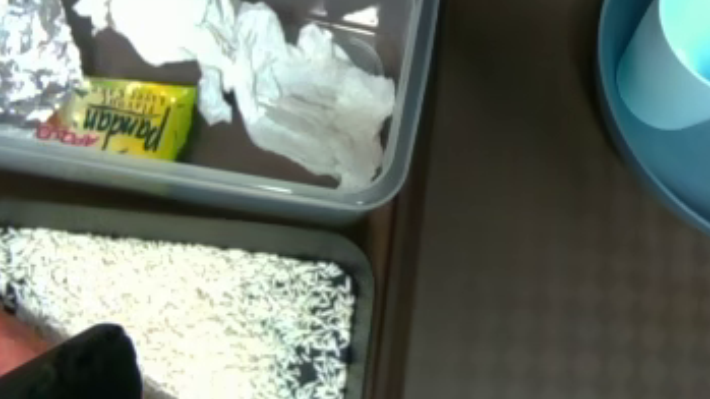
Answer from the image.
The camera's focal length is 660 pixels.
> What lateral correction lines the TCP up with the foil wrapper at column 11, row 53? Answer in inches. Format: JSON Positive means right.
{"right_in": -8.5}
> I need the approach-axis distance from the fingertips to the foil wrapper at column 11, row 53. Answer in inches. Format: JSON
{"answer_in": 9.3}
